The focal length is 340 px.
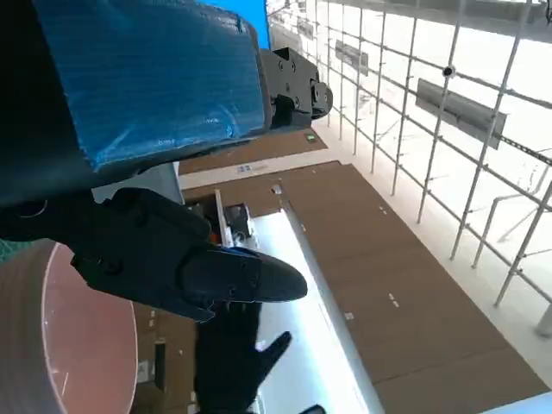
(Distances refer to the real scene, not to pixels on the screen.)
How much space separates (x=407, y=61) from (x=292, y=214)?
83.78 inches

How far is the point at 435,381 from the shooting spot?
6.682ft

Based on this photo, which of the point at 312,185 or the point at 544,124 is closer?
the point at 544,124

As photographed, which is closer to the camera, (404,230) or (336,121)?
(404,230)

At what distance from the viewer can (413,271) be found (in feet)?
8.952

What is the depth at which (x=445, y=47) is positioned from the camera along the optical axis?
10.425 ft

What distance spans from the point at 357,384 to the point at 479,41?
2903mm

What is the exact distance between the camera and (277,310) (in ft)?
8.986

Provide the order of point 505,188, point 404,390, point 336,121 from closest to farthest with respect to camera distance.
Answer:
point 404,390, point 505,188, point 336,121

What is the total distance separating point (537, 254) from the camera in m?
2.630

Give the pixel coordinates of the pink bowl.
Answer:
(51, 336)

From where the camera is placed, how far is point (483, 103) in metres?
2.888

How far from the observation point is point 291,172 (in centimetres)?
398.1

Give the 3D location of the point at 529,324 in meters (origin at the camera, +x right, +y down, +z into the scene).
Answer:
(1.877, 0.854, 2.472)

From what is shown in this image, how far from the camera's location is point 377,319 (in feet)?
7.873

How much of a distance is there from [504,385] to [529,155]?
170.1cm

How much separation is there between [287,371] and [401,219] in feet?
5.795

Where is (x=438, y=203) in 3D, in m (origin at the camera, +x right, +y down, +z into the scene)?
(1.724, -0.054, 3.546)
